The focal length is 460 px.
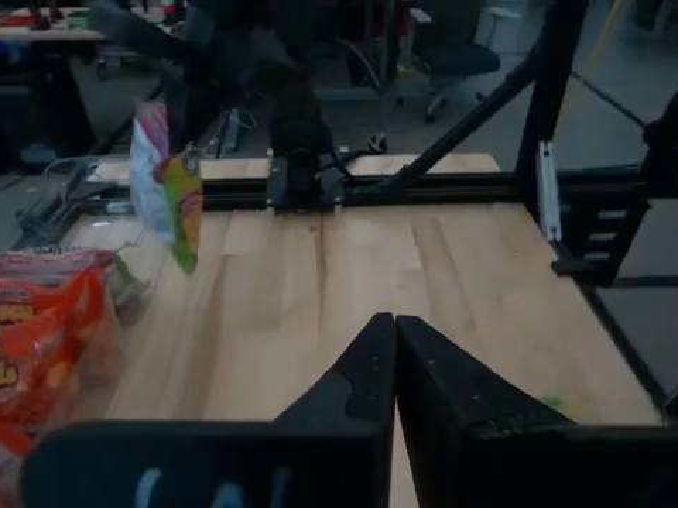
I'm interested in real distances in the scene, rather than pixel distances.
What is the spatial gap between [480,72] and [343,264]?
9.673ft

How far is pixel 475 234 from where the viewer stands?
68.8cm

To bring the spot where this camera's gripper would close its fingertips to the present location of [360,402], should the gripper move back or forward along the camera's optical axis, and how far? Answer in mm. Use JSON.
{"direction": "back", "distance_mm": 46}

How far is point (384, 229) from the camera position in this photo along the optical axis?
704 millimetres

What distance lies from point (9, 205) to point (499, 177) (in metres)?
2.59

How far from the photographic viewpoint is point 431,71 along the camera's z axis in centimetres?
311.1

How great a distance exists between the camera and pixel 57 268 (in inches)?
18.65

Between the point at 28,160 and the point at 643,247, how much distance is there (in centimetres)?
338.3

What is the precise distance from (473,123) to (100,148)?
2.92 m

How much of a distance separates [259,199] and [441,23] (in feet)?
9.78

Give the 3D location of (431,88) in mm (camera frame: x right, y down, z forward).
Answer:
(711, -1270, 3477)

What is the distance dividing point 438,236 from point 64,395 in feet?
1.66

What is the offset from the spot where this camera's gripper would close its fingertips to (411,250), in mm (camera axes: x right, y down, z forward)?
(91, -25, 550)

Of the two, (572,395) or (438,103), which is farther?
(438,103)

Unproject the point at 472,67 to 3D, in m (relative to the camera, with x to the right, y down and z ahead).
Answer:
(0.910, -1.273, 3.073)

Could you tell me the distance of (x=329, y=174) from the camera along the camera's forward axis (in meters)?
0.77

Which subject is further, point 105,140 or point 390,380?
point 105,140

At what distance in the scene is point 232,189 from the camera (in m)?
0.79

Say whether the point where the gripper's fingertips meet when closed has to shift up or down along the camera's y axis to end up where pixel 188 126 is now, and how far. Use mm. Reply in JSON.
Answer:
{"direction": "up", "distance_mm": 130}

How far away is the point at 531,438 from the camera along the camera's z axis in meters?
0.04

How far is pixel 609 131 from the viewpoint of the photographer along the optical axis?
123.29 inches

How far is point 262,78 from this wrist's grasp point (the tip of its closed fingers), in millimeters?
317

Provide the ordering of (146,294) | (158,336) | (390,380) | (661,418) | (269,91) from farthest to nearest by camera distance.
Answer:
(146,294) → (158,336) → (661,418) → (269,91) → (390,380)

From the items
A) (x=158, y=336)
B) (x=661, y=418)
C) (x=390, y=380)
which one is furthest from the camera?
(x=158, y=336)

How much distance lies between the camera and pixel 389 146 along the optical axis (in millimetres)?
2916

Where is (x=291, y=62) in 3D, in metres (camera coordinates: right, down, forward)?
(-0.037, -0.150, 0.361)

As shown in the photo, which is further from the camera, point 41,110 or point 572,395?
point 41,110
